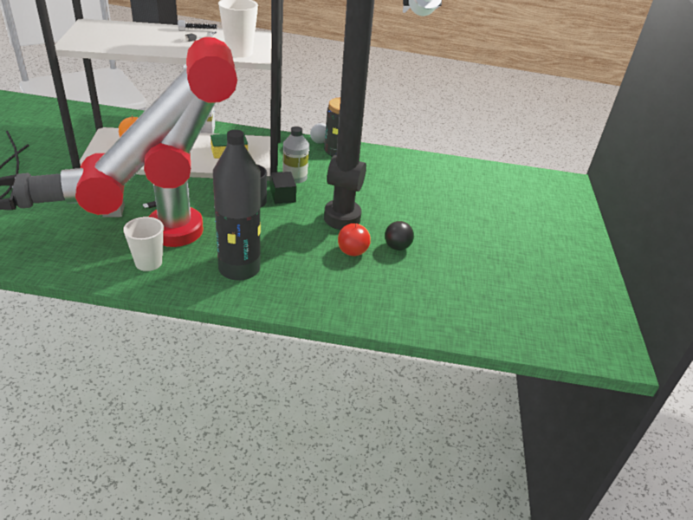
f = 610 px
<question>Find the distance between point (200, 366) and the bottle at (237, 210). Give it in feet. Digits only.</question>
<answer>3.6</answer>
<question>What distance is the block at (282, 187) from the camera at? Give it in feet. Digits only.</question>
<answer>4.8</answer>
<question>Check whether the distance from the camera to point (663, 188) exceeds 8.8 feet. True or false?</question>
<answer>False</answer>
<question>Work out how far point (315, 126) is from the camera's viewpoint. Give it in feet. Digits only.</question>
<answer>5.6</answer>
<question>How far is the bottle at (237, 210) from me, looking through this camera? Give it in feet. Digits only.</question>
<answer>3.7</answer>
